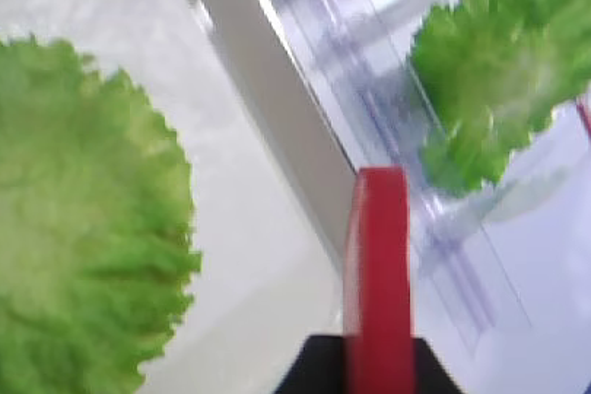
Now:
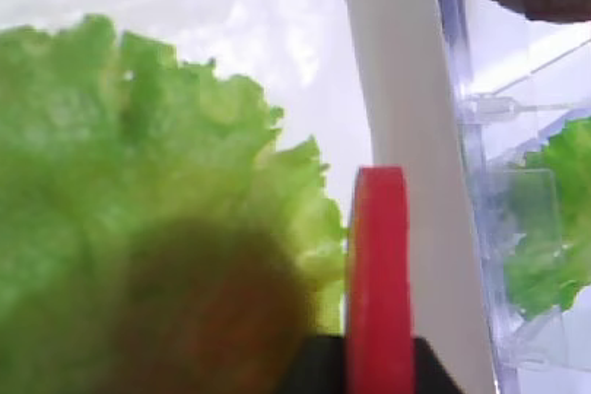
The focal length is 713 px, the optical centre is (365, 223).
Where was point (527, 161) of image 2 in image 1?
[409, 62]
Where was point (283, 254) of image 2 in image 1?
[124, 153]
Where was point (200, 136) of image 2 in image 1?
[29, 83]
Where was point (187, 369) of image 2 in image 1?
[56, 228]
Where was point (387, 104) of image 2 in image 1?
[231, 43]
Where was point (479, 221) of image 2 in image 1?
[379, 122]
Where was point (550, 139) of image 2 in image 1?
[416, 37]
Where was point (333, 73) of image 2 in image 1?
[174, 31]
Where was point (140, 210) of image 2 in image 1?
out of view
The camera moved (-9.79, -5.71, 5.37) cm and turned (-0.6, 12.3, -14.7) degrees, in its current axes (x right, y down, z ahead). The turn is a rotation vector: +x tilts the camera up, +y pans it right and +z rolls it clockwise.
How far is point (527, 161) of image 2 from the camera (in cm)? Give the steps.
In image 1: (409, 62)
Lens distortion: small
With the camera's turn undone = (409, 62) rotated by (0.6, -12.3, 14.7) degrees = (298, 50)
Parallax in x = 298 - 527 = -229 px
Pixels from centre = 298 - 365 = -67 px
Depth = (focal length × move right - pixels from centre × move ahead) / parallax = (713 × (-9.79) - (-67) × 5.37) / (-229) = (-6980.27 - (-359.79)) / (-229) = -6620.48 / (-229) = 28.9 cm
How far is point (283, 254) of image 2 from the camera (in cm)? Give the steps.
In image 1: (124, 153)
Lens distortion: small
With the camera's turn undone = (124, 153) rotated by (0.6, -12.3, 14.7) degrees = (-31, 52)
Parallax in x = -31 - 283 = -314 px
Pixels from centre = -31 - 365 = -396 px
Depth = (focal length × move right - pixels from centre × move ahead) / parallax = (713 × (-9.79) - (-396) × 5.37) / (-314) = (-6980.27 - (-2126.52)) / (-314) = -4853.75 / (-314) = 15.5 cm
